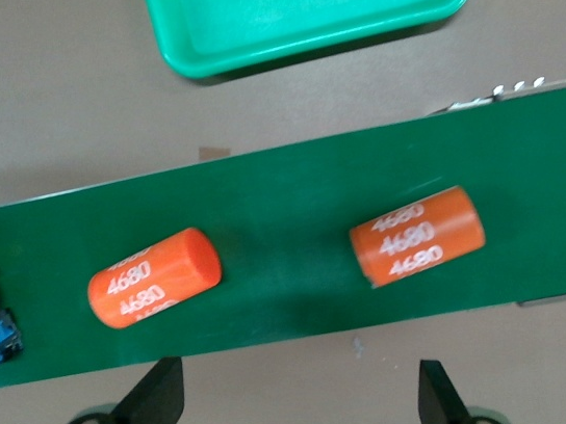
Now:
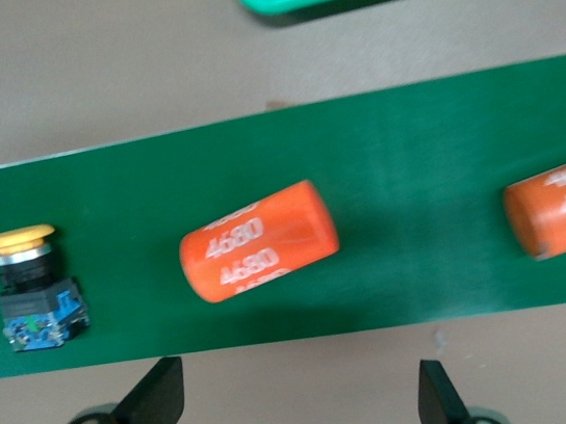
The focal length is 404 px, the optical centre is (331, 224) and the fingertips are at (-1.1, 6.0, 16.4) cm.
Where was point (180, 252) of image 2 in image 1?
[88, 289]
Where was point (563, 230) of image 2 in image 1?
[384, 265]
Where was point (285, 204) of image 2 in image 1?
[169, 249]
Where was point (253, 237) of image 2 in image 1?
[143, 277]
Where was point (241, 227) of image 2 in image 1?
[135, 268]
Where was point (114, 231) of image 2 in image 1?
[44, 268]
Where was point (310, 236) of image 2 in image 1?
[189, 274]
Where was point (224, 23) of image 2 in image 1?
[161, 82]
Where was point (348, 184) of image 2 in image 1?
[230, 227]
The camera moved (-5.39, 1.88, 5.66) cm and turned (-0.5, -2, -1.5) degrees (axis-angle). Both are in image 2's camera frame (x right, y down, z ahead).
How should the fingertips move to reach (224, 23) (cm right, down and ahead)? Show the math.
Same point in image 1: (161, 82)
Lens distortion: small
With the camera's turn undone = (161, 82) rotated by (0.5, 2, 1.5) degrees = (181, 76)
Parallax in y = 76 - 23 = 53 px
Pixels from centre = 76 - 224 = -148 px
Depth = (focal length × move down - pixels from centre × move ahead) / parallax = (404 × 1.88 - (-148) × 5.66) / 53 = (759.52 - (-837.68)) / 53 = 1597.2 / 53 = 30.1 cm
Right of the camera ≈ -8.1 cm
Down from the camera ≈ -15.1 cm
Offset = (right, down, depth) - fingertips = (-8.1, -15.1, 30.1) - (-1.1, 6.0, 16.4) = (-7.0, -21.1, 13.7) cm
Between the fingers? no
